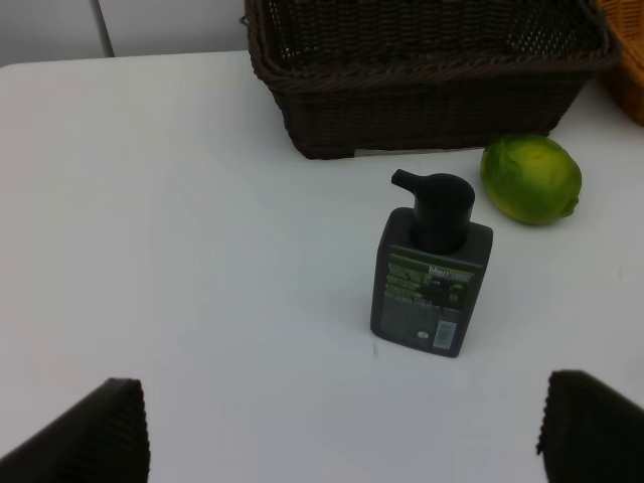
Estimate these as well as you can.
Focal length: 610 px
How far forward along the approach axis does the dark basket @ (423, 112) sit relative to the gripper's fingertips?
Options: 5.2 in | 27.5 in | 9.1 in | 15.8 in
15.8 in
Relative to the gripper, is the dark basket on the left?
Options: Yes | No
No
